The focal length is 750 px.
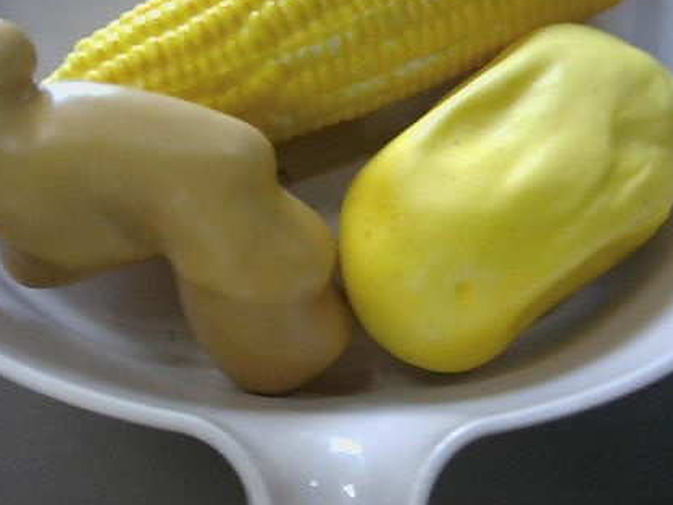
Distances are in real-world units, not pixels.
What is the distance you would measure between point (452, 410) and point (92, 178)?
0.08 m

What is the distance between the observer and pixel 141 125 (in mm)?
140

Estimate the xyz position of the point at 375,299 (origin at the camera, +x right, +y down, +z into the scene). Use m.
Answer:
(0.008, 0.010, 0.164)

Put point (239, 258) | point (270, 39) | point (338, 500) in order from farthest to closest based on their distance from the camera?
1. point (270, 39)
2. point (239, 258)
3. point (338, 500)

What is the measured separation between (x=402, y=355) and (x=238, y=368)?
0.04 metres

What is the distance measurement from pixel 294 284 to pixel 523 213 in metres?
0.05

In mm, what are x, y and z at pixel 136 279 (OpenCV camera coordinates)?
(-50, 7, 186)

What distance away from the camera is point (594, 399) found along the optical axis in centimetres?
14.0

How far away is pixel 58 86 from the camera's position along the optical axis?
14.1 cm

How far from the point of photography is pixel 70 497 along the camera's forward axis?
20.1cm

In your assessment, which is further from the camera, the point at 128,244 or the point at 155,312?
the point at 155,312

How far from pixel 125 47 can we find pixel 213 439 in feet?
0.30

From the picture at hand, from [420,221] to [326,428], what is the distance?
0.05 metres

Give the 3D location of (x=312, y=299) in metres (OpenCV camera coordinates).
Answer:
(-0.005, 0.010, 0.159)

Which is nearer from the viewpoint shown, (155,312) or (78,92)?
(78,92)

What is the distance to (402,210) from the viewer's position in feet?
0.52

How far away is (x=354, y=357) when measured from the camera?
17.8 cm

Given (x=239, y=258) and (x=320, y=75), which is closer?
(x=239, y=258)

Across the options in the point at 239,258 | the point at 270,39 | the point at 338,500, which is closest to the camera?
the point at 338,500

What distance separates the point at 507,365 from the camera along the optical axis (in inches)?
6.83

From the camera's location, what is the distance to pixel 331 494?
12.5 centimetres

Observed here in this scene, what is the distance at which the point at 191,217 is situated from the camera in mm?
145

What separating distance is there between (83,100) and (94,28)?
0.257 ft
